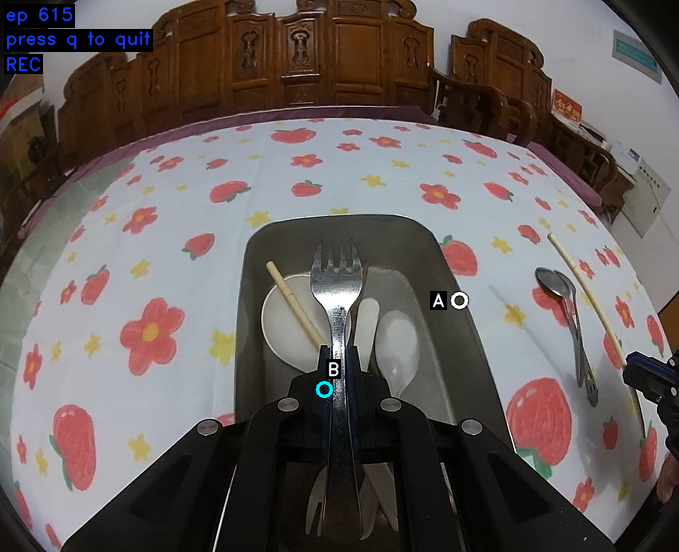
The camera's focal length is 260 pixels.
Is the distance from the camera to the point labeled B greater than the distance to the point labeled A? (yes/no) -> no
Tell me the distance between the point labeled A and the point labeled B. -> It's about 9.2 cm.
